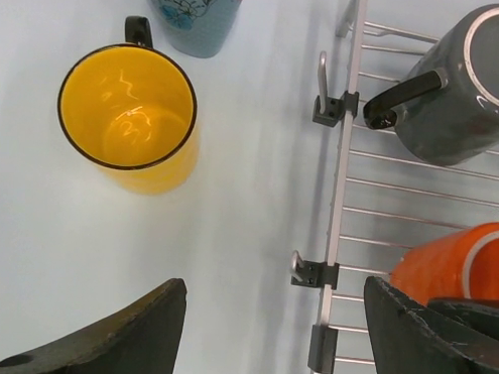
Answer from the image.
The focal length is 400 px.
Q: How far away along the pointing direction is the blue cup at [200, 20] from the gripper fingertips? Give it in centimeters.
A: 22.7 centimeters
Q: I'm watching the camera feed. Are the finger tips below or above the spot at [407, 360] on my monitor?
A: above
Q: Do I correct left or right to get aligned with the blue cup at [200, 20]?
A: left
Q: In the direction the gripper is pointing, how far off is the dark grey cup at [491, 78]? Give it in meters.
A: 0.154 meters
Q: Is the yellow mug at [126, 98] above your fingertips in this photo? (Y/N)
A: Y
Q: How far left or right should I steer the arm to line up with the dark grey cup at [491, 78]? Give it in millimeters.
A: right 137 millimeters
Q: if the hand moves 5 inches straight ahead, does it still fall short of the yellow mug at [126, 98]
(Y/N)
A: Y
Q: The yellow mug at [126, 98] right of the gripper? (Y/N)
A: N
